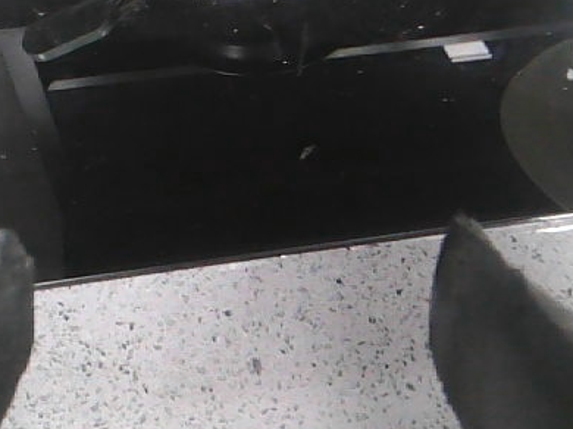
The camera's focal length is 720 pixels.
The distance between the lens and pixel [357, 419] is 27.9 centimeters.
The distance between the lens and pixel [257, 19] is 36.5 centimeters.
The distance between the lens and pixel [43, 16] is 35.9 centimeters.
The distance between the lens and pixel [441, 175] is 32.8 centimeters.
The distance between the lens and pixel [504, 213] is 32.1 centimeters.
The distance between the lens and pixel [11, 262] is 9.9 centimeters.
